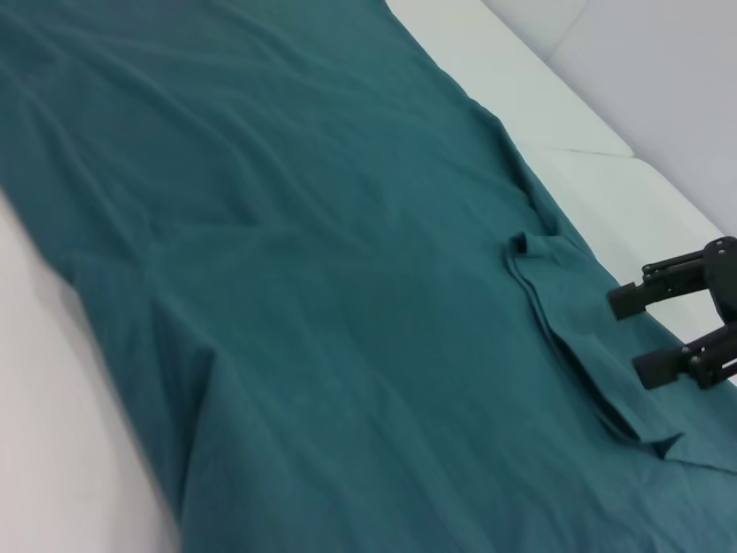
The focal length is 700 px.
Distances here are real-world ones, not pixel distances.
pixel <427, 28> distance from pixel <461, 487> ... 623mm
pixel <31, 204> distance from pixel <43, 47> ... 135mm
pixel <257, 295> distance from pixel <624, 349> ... 283mm
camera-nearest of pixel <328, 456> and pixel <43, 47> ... pixel <328, 456>
